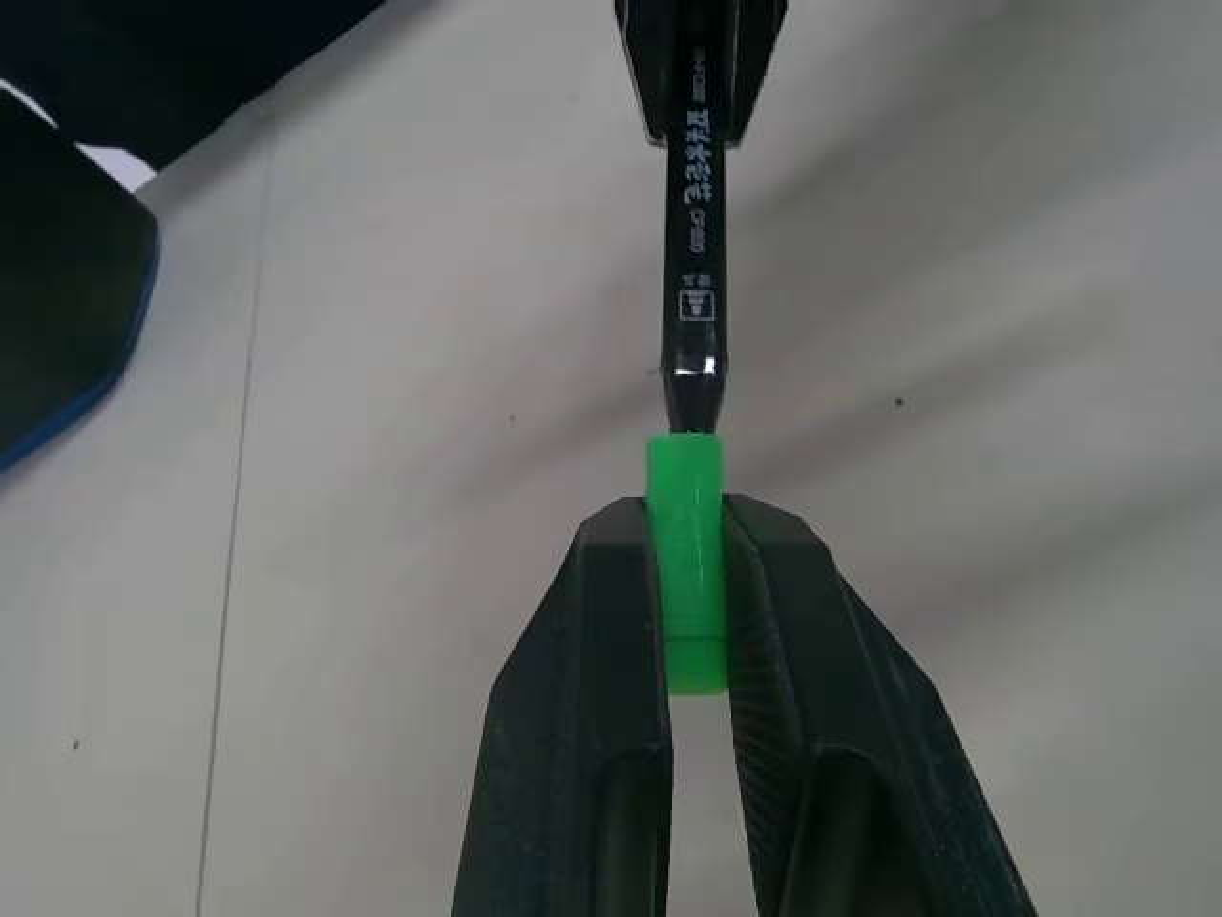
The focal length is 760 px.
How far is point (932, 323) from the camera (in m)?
0.182
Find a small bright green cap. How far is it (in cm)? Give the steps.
Pixel: (688, 564)
Opposite edges: (682, 434), (689, 694)
Apparent size = sqrt((689 - 682)^2 + (694 - 434)^2) = 260 px
Actual size: about 3.2 cm
Depth = focal length * actual size / apparent size = 760 * 3.2 / 260 = 9.4 cm
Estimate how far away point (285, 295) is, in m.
0.369
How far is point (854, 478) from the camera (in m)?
0.172
